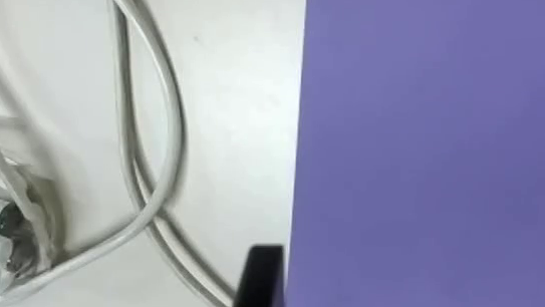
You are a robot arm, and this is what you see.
Point [539, 186] has a depth from the camera of 44 cm.
The distance separating point [207, 28] and point [360, 146] is roughly 12 cm.
Point [9, 130] and point [339, 54] are 24 cm apart.
The camera is separated from point [303, 57] by 46 cm.
From the viewpoint of this photo, point [317, 180] is 48 cm away.
